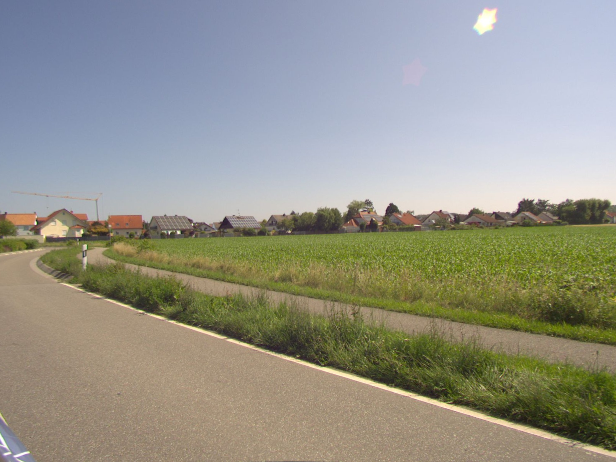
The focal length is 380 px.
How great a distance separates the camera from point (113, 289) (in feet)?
31.4

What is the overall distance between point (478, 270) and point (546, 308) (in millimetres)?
10283

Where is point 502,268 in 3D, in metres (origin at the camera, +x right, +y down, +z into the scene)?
(7.87, 1.47, 15.85)

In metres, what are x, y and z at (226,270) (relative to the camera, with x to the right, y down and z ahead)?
(-3.16, 1.48, 14.86)

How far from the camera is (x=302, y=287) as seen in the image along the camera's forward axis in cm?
1114

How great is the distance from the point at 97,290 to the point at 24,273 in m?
7.87

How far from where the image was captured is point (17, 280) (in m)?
12.9

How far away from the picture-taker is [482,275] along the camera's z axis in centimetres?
1547

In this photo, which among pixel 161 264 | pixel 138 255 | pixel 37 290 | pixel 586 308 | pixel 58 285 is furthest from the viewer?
pixel 138 255

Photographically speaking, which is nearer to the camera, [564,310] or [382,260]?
[564,310]

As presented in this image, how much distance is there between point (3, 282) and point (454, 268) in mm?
17092

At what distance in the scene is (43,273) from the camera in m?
15.6

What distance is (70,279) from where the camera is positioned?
1245 centimetres

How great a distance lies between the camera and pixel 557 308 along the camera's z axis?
724 centimetres

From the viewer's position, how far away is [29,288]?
10941mm

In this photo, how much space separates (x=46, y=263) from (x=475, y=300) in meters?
19.2

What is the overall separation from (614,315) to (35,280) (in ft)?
52.8

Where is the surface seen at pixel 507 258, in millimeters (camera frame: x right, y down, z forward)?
(10417, 1363, 20444)

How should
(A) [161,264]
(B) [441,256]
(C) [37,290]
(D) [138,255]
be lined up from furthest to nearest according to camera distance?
(D) [138,255] > (B) [441,256] > (A) [161,264] > (C) [37,290]

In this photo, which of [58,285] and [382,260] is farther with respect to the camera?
[382,260]

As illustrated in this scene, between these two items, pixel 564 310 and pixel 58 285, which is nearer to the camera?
pixel 564 310

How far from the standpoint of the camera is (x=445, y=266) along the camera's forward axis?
18.0 metres

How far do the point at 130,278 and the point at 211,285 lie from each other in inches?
119
